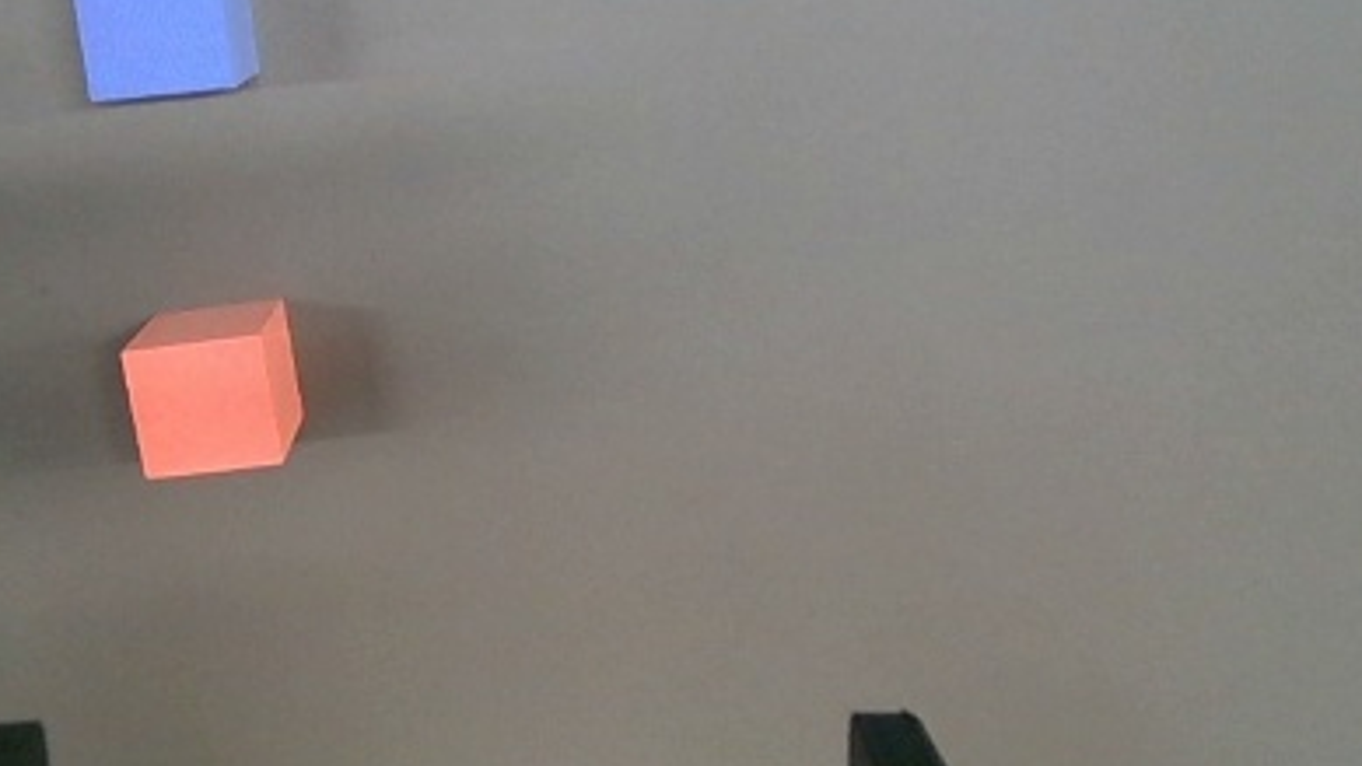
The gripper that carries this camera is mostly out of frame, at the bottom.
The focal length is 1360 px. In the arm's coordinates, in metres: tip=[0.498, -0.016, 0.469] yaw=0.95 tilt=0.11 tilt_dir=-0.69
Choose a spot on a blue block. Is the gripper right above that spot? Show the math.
Blue block: pixel (162, 12)
Going straight down, the gripper lands at: (514, 148)
Offset right in the picture ≈ -0.140 m
Offset up in the picture ≈ 0.066 m
Picture right, in the arm's axes = (cos(yaw), sin(yaw)) = (cos(0.95), sin(0.95)) = (0.582, 0.813)
Picture up, in the arm's axes = (-sin(yaw), cos(yaw)) = (-0.813, 0.582)
Move = offset right × picture right + offset up × picture up = -0.140 × (0.582, 0.813) + 0.066 × (-0.813, 0.582) = (-0.135, -0.075) m
New position = tip + move = (0.498, -0.016) + (-0.135, -0.075) = (0.363, -0.091) m
Distance to move = √((-0.135)² + (-0.075)²) = 0.154 m
Lined up (within 0.02 m)? 0.154 ≥ 0.02, so no
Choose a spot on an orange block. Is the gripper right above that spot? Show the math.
Orange block: pixel (218, 407)
Going straight down, the gripper lands at: (514, 148)
Offset right in the picture ≈ -0.128 m
Offset up in the picture ≈ -0.103 m
Picture right, in the arm's axes = (cos(yaw), sin(yaw)) = (cos(0.95), sin(0.95)) = (0.582, 0.813)
Picture up, in the arm's axes = (-sin(yaw), cos(yaw)) = (-0.813, 0.582)
Move = offset right × picture right + offset up × picture up = -0.128 × (0.582, 0.813) + (-0.103) × (-0.813, 0.582) = (0.009, -0.164) m
New position = tip + move = (0.498, -0.016) + (0.009, -0.164) = (0.507, -0.180) m
Distance to move = √(0.009² + (-0.164)²) = 0.164 m
Lined up (within 0.02 m)? 0.164 ≥ 0.02, so no
